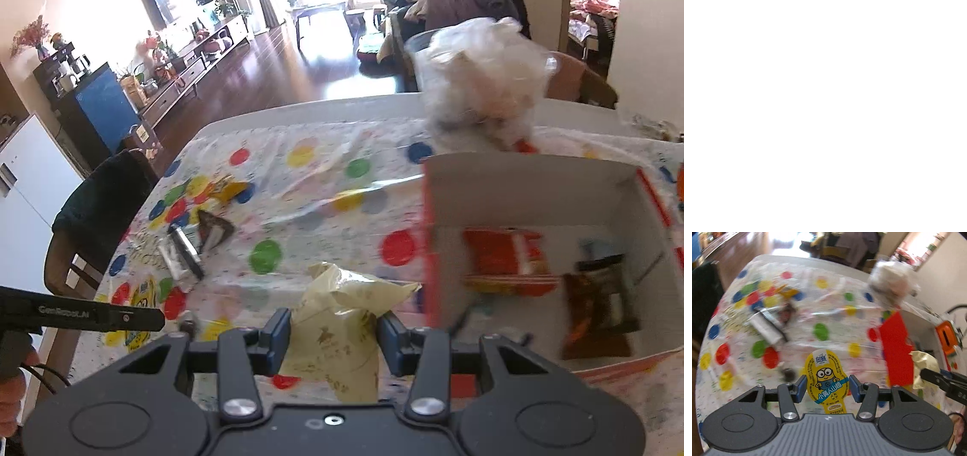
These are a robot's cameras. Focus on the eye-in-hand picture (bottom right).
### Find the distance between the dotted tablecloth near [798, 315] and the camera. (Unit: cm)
33 centimetres

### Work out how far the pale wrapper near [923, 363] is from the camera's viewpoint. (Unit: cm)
18 centimetres

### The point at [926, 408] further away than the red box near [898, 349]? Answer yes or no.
no

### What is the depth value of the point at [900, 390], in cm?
8 centimetres

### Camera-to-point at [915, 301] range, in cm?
65 centimetres

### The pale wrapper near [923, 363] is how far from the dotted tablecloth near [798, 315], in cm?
31 centimetres

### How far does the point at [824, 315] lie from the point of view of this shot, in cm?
36 centimetres

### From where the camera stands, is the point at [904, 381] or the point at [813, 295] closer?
the point at [904, 381]

